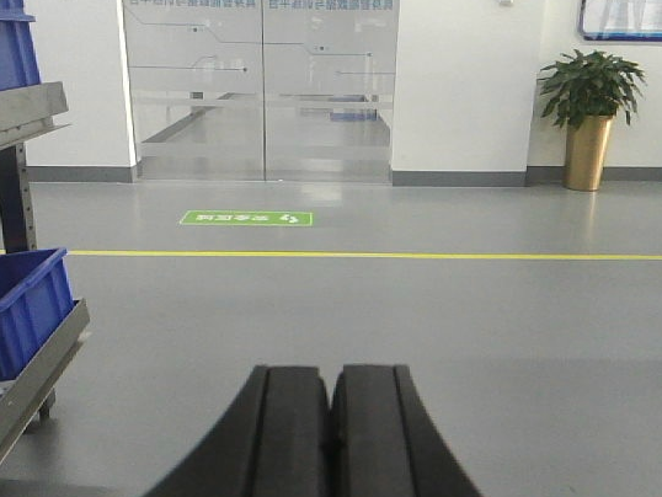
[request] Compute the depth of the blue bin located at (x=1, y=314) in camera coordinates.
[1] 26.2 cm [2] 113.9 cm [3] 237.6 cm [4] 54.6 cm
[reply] 2
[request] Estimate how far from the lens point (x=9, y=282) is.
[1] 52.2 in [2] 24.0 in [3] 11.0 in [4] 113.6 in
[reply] 1
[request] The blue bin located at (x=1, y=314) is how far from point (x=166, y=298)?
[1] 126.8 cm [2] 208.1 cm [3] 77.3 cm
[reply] 1
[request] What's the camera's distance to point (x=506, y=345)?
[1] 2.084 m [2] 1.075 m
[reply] 1
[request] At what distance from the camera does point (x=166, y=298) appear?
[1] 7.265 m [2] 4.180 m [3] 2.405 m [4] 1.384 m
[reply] 3
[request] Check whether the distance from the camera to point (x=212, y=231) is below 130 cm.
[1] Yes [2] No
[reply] 2
